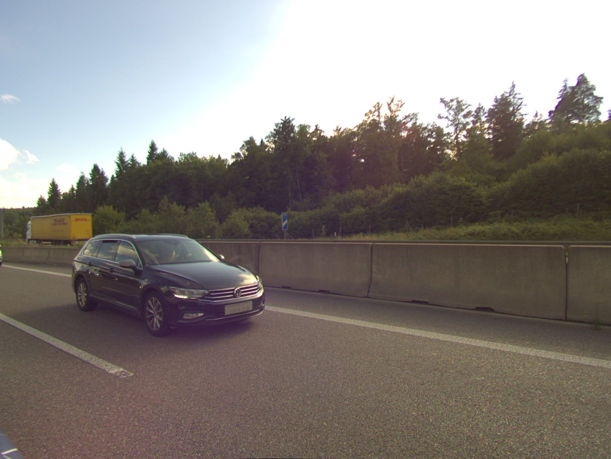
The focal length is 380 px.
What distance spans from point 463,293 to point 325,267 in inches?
124

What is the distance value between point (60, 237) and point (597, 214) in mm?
54189

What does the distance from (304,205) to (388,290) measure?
68103 mm

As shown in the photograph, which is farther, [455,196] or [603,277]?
[455,196]

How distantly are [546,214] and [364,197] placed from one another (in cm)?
1930

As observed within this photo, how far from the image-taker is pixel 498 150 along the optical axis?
180 feet

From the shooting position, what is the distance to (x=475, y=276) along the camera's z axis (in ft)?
23.9

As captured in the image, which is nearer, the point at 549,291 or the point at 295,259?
the point at 549,291

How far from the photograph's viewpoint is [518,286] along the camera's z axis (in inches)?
270

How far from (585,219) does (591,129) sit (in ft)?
87.0

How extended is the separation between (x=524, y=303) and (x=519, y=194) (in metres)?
28.8

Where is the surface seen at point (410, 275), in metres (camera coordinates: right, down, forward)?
(2.16, 0.93, 8.03)

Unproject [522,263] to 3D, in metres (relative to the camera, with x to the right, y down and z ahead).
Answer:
(3.75, 0.57, 6.87)

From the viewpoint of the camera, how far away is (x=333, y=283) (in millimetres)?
9106

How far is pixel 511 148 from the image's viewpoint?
55966 mm

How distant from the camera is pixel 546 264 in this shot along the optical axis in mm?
6640

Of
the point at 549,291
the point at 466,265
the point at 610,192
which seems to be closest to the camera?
the point at 549,291

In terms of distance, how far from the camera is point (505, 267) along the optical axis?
702cm

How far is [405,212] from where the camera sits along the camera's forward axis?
40.0 meters

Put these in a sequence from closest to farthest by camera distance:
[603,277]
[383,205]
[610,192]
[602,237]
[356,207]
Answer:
[603,277]
[602,237]
[610,192]
[383,205]
[356,207]

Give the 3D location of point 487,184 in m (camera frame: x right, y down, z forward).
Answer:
(18.76, -4.51, 40.85)

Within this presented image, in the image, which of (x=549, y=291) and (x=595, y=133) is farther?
(x=595, y=133)

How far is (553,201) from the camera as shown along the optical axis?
30.9 m
